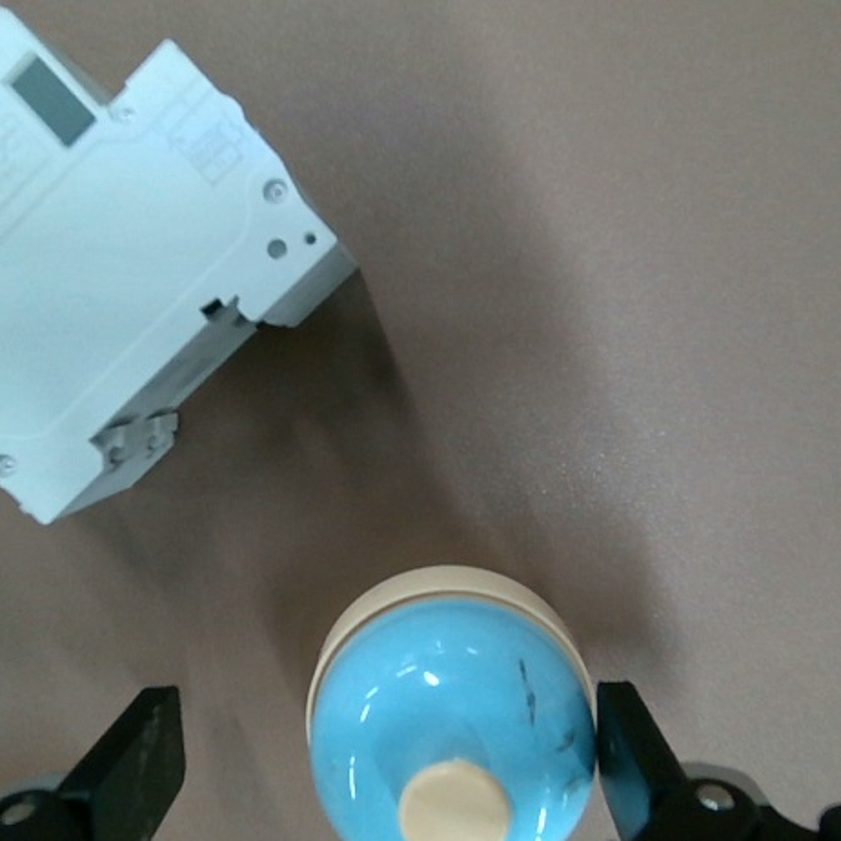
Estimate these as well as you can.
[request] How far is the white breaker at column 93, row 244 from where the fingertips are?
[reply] The white breaker at column 93, row 244 is 0.11 m away.
